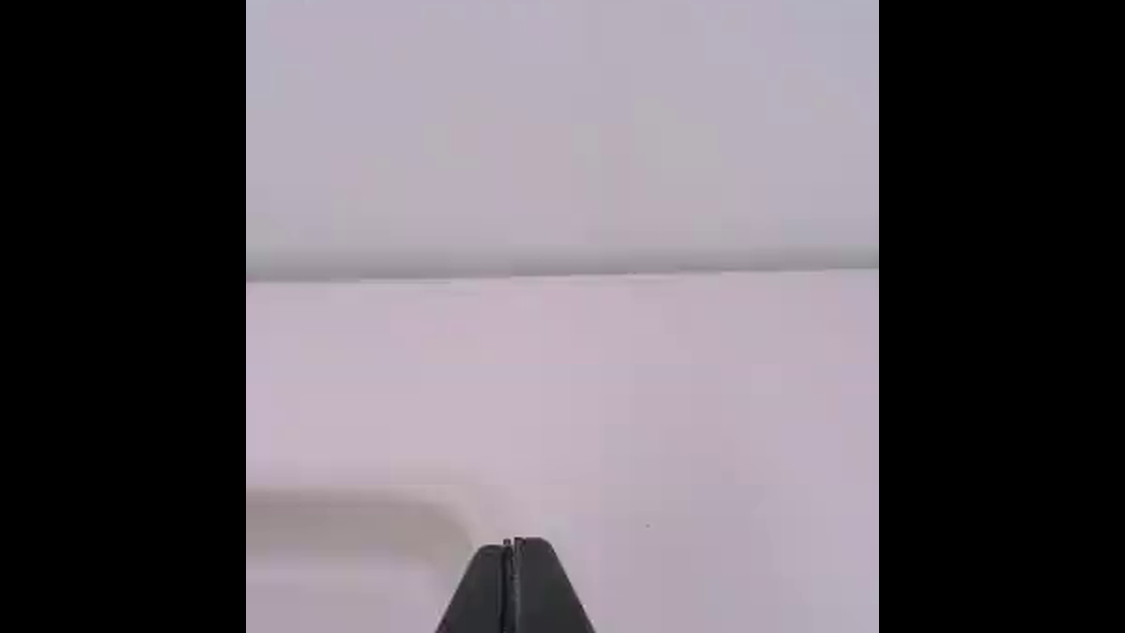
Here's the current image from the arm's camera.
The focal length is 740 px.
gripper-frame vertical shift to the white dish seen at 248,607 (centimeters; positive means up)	-17.9
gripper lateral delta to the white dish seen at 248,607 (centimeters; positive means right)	-11.5
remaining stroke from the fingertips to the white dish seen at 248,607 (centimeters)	15.8
